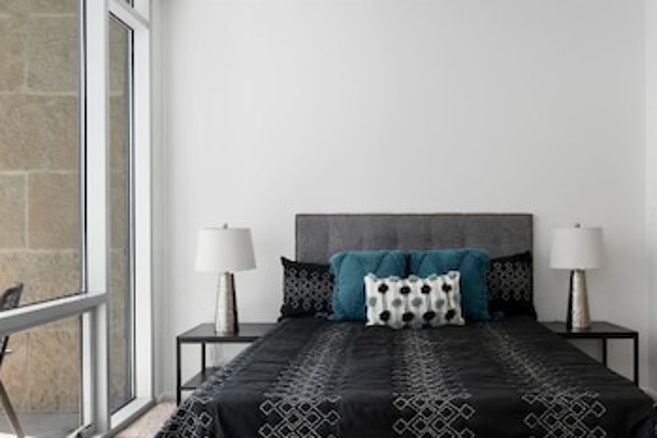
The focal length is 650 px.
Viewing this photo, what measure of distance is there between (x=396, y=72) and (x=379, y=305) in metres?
1.63

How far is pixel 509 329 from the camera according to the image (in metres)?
3.21

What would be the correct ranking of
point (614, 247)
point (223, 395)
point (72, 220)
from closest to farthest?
point (223, 395) → point (72, 220) → point (614, 247)

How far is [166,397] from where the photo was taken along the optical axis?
4.31 meters

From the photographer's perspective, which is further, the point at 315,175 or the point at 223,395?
the point at 315,175

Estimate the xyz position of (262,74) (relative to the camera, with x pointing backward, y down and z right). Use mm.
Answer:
(-4307, -948, -418)

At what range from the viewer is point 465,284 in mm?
3643

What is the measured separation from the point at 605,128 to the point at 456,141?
99cm

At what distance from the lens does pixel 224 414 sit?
2088 millimetres

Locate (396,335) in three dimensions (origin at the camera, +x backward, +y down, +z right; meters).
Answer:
(-3.16, 0.58, 0.34)

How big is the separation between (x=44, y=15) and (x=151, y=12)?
108 cm

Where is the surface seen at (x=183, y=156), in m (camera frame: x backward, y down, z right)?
(-4.35, -0.40, -0.93)

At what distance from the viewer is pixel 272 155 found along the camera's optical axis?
4.30 m

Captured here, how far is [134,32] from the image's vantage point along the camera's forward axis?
13.8 ft

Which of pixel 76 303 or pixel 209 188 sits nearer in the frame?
pixel 76 303

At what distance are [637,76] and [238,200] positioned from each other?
277 cm

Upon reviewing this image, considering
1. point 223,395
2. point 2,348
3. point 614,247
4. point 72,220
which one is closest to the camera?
point 223,395

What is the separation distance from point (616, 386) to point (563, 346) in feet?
2.25

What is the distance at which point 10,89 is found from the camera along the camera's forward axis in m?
2.94

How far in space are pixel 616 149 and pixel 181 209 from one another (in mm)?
2897

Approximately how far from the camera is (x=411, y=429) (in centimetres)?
202

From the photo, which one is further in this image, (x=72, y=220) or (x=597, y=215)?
(x=597, y=215)

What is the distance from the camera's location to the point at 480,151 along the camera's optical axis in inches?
165
